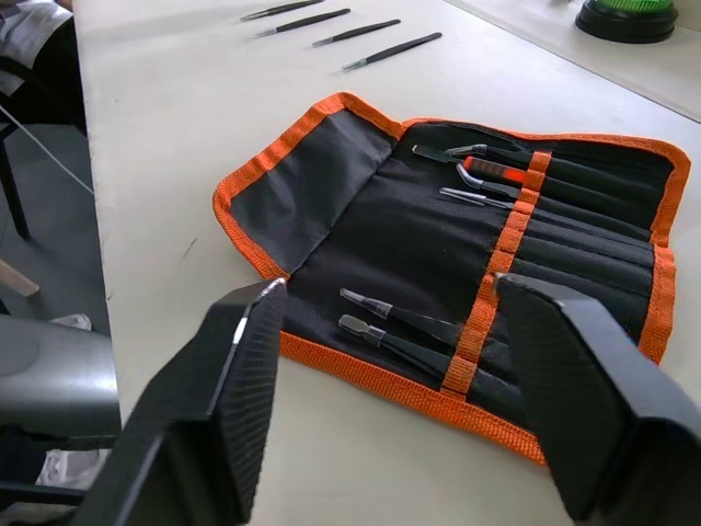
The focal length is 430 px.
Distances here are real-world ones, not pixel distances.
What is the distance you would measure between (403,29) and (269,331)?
0.403 meters

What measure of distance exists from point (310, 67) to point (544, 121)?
19.6cm

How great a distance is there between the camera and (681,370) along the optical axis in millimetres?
154

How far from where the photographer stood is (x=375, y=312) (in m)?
0.184

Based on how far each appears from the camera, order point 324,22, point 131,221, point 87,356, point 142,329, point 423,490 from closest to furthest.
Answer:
point 423,490
point 142,329
point 131,221
point 87,356
point 324,22

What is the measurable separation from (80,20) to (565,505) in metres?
0.611

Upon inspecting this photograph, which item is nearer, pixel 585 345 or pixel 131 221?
pixel 585 345

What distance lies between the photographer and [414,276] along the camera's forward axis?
0.195 metres

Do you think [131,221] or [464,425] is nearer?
[464,425]

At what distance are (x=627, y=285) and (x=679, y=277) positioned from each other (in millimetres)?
28

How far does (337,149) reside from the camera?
0.820ft

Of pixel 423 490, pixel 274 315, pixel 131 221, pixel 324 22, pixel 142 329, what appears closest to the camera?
pixel 274 315

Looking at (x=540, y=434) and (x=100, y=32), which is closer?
(x=540, y=434)

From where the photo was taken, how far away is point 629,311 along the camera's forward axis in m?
0.169

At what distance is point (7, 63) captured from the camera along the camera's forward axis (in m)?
1.022

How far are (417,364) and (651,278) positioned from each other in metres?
0.105

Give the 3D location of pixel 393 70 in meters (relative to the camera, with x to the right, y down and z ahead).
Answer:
(0.034, -0.152, 0.343)

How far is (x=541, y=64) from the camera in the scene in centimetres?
33.7

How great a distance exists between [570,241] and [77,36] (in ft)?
1.671

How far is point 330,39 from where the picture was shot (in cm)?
39.9

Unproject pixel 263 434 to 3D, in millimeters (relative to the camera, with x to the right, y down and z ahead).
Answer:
(-17, 33, 80)

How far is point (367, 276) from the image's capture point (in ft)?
0.642

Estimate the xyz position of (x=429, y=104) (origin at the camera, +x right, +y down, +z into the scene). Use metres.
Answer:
(0.055, -0.108, 0.297)
